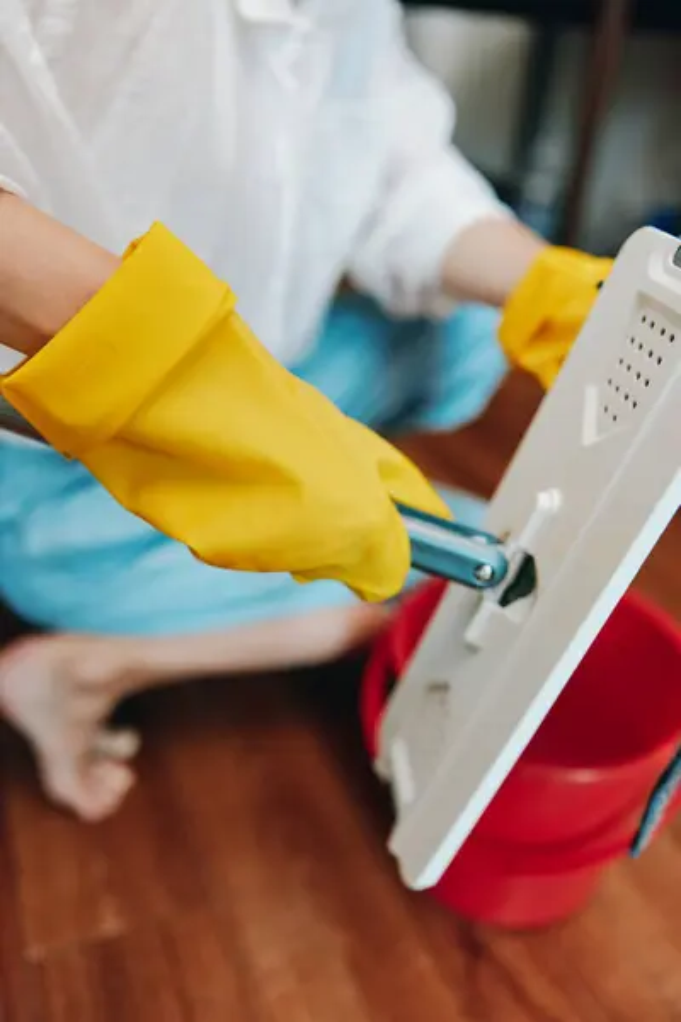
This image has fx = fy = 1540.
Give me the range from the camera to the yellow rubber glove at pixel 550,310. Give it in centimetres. About 112.6 centimetres.
